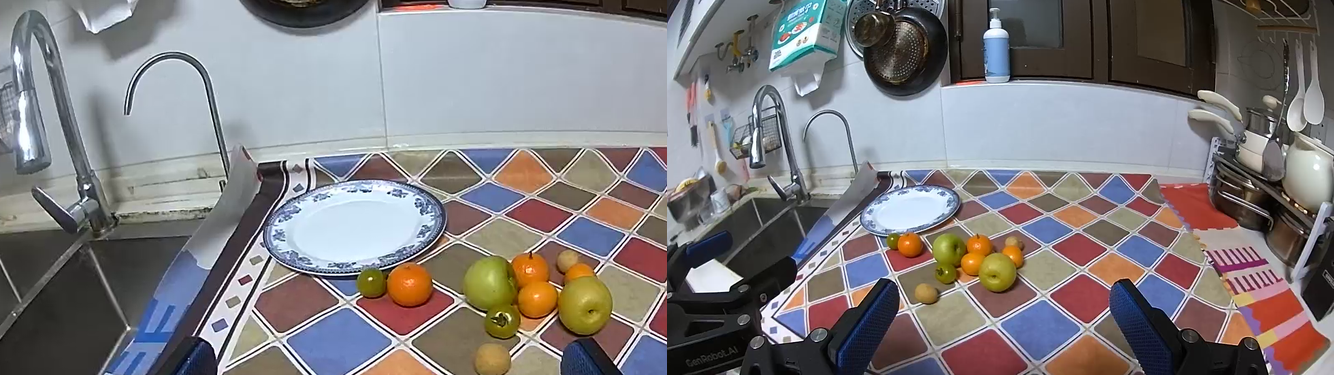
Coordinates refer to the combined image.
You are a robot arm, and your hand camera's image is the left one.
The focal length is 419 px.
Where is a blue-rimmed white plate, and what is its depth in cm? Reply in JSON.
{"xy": [357, 228], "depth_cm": 51.4}
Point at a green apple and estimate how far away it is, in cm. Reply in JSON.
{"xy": [488, 283], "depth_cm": 34.7}
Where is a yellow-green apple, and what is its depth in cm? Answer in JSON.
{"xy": [584, 303], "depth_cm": 31.1}
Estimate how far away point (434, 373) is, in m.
0.312
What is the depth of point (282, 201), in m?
0.599
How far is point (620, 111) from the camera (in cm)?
59.5
